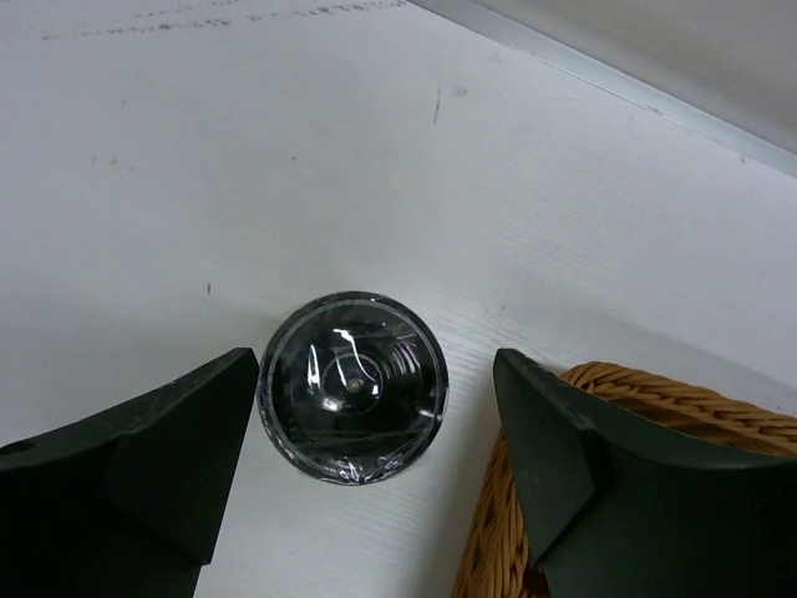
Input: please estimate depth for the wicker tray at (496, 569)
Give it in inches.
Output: 9.0 inches.
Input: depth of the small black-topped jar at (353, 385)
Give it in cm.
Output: 15.6 centimeters.
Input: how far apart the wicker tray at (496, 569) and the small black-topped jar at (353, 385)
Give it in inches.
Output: 5.4 inches.
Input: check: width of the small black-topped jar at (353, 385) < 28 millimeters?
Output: No.
